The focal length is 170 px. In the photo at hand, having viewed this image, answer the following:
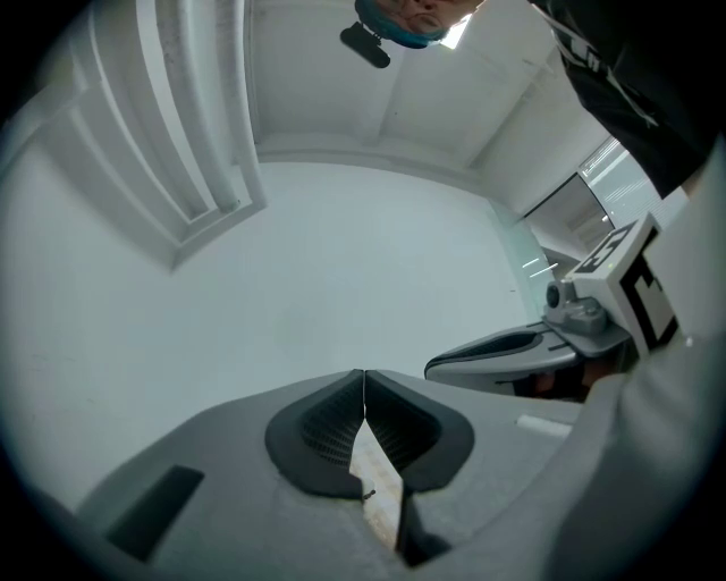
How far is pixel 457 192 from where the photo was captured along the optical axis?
135.6cm

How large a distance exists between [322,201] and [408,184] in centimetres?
72.0

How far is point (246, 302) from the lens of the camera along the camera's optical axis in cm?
70.1

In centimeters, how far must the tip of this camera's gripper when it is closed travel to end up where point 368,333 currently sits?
67.8

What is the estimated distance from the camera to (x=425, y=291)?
0.909 meters

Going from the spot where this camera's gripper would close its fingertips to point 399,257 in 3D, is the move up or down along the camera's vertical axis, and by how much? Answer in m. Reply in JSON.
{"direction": "up", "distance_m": 0.235}

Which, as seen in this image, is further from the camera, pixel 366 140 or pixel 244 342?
pixel 366 140

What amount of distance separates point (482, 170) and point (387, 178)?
2063 millimetres

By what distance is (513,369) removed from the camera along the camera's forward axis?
6.8 cm

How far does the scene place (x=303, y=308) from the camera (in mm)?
749

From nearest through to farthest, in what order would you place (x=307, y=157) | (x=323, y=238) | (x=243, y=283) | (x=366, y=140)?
(x=243, y=283) < (x=323, y=238) < (x=307, y=157) < (x=366, y=140)

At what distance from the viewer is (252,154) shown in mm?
598

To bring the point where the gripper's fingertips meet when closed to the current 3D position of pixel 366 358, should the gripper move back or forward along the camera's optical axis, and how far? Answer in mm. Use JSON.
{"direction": "forward", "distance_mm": 621}

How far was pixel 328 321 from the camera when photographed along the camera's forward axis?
2.467ft

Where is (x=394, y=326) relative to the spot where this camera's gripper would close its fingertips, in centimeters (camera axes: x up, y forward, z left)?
(-12.7, 69.7, -13.7)

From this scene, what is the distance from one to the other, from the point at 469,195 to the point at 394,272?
1279 millimetres

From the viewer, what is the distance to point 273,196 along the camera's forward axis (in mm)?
930

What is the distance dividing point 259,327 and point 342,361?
39.6 cm

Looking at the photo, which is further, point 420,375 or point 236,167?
point 236,167

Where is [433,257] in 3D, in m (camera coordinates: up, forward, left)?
(0.197, 1.005, -0.431)

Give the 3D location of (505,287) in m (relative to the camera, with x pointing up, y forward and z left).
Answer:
(0.009, 1.075, -1.061)

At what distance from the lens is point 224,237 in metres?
0.779

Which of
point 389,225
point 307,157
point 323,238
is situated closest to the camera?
point 323,238

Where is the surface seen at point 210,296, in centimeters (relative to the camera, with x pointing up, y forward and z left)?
(-3.8, 66.8, 74.7)

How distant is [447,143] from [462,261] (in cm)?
199.1

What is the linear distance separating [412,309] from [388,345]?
0.740 ft
